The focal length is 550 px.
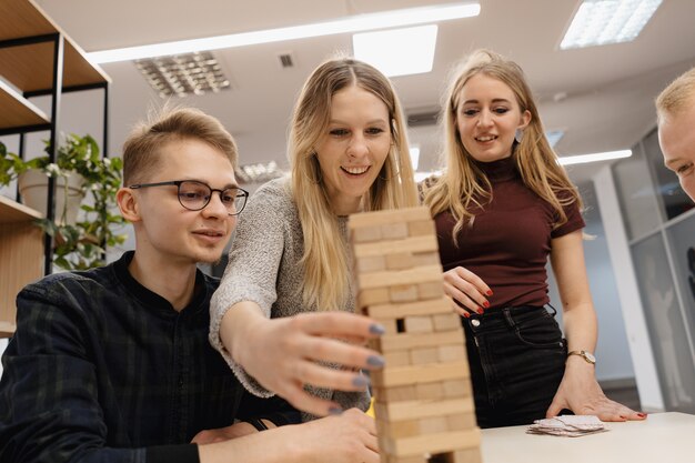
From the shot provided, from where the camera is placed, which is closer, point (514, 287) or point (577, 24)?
point (514, 287)

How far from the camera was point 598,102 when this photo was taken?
5.79 m

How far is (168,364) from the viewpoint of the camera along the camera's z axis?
114 centimetres

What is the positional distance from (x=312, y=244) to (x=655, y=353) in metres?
7.73

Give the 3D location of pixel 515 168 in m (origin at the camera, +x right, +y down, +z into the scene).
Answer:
(0.53, -0.20, 1.74)

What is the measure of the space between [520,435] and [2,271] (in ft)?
7.79

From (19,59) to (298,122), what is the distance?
229 centimetres

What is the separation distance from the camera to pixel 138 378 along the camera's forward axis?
1114 mm

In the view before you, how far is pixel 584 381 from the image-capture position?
4.54 feet

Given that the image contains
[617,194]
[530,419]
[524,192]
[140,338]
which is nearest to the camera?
[140,338]

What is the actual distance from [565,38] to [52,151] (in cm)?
385

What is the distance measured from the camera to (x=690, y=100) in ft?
4.71

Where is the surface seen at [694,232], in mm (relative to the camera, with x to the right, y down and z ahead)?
(3829, 12, 6086)

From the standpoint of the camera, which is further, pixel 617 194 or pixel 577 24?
pixel 617 194

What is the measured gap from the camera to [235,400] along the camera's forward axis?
120 centimetres

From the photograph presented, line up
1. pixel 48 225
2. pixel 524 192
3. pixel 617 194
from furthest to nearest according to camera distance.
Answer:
1. pixel 617 194
2. pixel 48 225
3. pixel 524 192

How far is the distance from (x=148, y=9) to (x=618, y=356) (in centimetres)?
1006

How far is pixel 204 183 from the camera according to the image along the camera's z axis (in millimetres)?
1181

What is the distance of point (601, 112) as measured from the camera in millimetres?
6047

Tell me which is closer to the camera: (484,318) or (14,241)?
(484,318)

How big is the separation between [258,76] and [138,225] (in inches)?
142

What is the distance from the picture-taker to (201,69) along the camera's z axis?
14.6 feet

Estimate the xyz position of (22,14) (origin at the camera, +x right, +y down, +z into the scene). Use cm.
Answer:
(-152, -101, 258)
